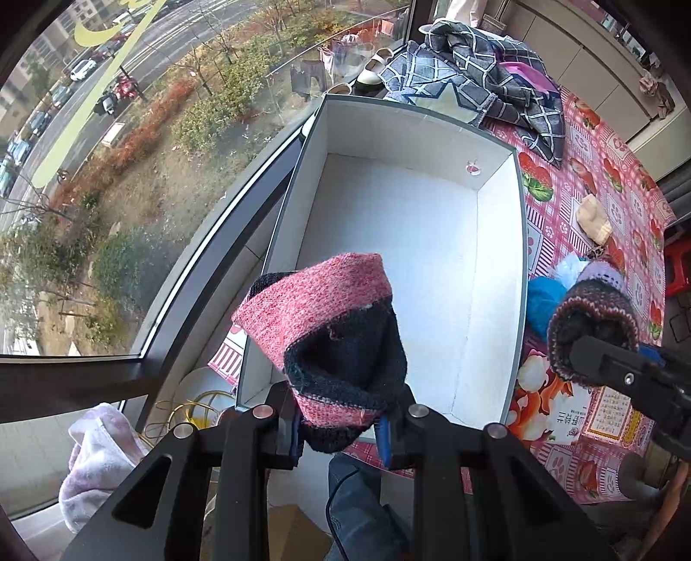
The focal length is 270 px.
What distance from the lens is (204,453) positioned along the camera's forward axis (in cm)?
6.0

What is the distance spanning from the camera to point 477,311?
25.3cm

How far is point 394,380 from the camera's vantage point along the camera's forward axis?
0.268ft

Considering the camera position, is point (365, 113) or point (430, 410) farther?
point (365, 113)

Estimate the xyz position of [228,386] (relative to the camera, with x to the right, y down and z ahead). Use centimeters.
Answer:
(-35.5, 29.4, 76.8)

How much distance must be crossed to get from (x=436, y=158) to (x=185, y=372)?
901mm

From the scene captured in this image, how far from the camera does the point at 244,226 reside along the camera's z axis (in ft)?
2.174

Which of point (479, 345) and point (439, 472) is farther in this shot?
point (479, 345)

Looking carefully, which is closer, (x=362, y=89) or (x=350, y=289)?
(x=350, y=289)

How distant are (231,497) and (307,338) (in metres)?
0.050

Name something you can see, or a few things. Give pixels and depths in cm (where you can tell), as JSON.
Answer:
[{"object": "window", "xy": [130, 173]}, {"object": "white box", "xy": [521, 276], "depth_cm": 18.4}]

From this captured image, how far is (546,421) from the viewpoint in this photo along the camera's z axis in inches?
7.35

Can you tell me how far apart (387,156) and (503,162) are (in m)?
0.138

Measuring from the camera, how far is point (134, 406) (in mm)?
591

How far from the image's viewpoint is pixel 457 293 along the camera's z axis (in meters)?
0.271

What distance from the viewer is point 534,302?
0.220m

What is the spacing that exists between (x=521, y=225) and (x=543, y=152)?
0.275m

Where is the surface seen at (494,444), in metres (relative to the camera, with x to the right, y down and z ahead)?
(0.045, 0.043, 0.058)
